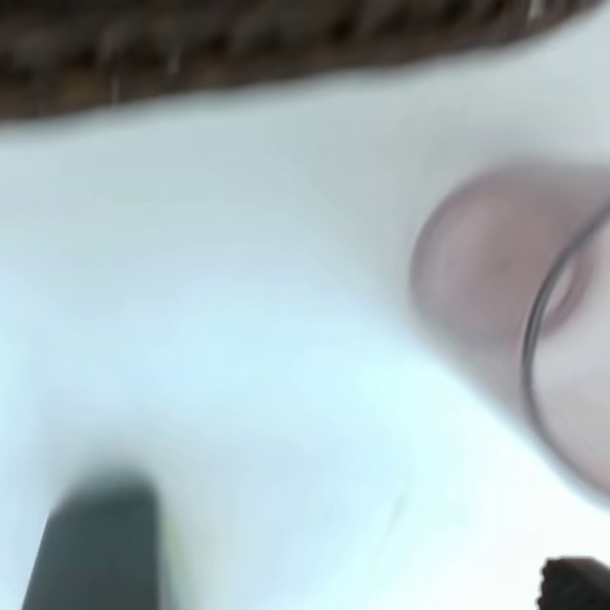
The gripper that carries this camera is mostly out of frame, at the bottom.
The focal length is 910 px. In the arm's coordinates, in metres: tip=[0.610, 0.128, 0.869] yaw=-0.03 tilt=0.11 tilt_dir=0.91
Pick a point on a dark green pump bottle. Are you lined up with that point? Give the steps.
Dark green pump bottle: at (101, 606)
Spot straight below the gripper: (190, 325)
Offset right in the picture: about -0.024 m
Offset up in the picture: about -0.040 m
Picture right, in the arm's axes = (cos(yaw), sin(yaw)) = (cos(-0.03), sin(-0.03)) = (1.000, -0.030)
Picture up, in the arm's axes = (-sin(yaw), cos(yaw)) = (0.030, 1.000)
Move = offset right * picture right + offset up * picture up = -0.024 * (1.000, -0.030) + (-0.040) * (0.030, 1.000) = (-0.025, -0.039) m
New position = tip + move = (0.610, 0.128) + (-0.025, -0.039) = (0.585, 0.089) m
Length of the move = sqrt((-0.025)^2 + (-0.039)^2) = 0.046 m
Lined up (within 0.02 m)? 0.046 >= 0.02, so no
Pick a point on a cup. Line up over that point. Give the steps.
Cup: at (571, 331)
Spot straight below the gripper: (190, 325)
Offset right in the picture: about 0.106 m
Offset up in the picture: about -0.003 m
Picture right, in the arm's axes = (cos(yaw), sin(yaw)) = (cos(-0.03), sin(-0.03)) = (1.000, -0.030)
Picture up, in the arm's axes = (-sin(yaw), cos(yaw)) = (0.030, 1.000)
Move = offset right * picture right + offset up * picture up = 0.106 * (1.000, -0.030) + (-0.003) * (0.030, 1.000) = (0.106, -0.006) m
New position = tip + move = (0.610, 0.128) + (0.106, -0.006) = (0.716, 0.122) m
Length of the move = sqrt(0.106^2 + (-0.006)^2) = 0.106 m
Lined up already (within 0.02 m)? 0.106 >= 0.02, so no
